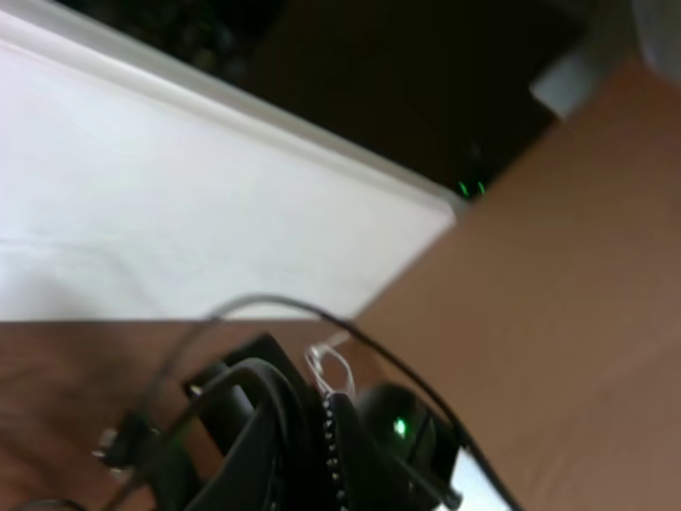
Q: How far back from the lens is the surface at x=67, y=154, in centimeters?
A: Close to 41.8 cm.
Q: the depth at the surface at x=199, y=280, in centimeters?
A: I'd estimate 69.2 cm.
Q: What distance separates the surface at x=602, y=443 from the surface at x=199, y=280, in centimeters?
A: The distance is about 74.1 cm.
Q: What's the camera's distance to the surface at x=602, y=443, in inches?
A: 32.6 in.
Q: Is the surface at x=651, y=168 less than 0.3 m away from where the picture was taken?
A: no
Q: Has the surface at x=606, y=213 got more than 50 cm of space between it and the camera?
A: yes
